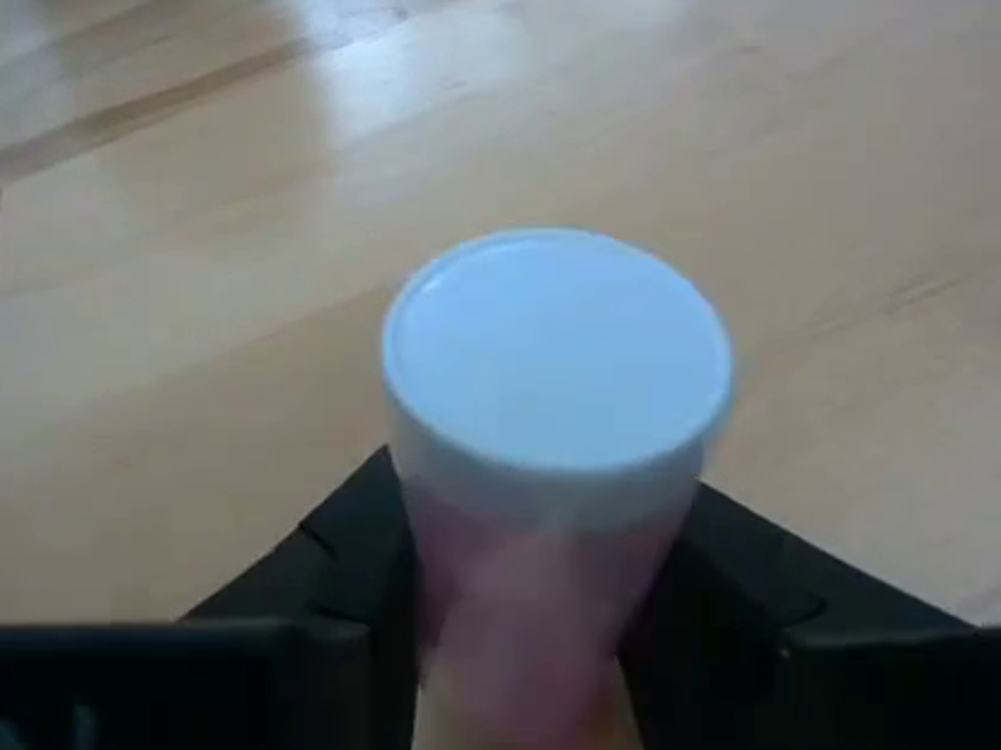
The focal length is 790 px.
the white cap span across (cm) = 2.7
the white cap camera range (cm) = 6.3
